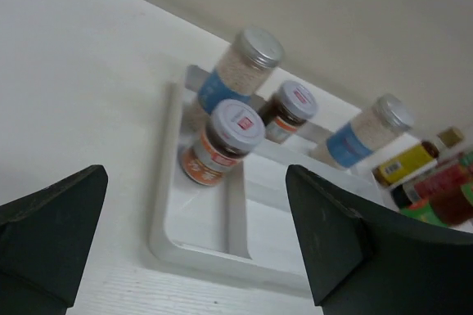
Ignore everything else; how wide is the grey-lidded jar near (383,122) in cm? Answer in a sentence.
Measured across, the grey-lidded jar near (383,122) comes to 5.5cm.
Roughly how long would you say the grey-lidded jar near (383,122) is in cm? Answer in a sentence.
The physical length of the grey-lidded jar near (383,122) comes to roughly 13.3cm.
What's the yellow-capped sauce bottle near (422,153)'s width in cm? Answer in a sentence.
The physical width of the yellow-capped sauce bottle near (422,153) comes out to 3.5cm.
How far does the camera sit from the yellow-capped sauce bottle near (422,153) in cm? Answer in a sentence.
The yellow-capped sauce bottle near (422,153) lies at roughly 53.9cm from the camera.
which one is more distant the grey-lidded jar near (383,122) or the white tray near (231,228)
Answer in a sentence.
Between the white tray near (231,228) and the grey-lidded jar near (383,122), the one that lies farther from the camera is the grey-lidded jar.
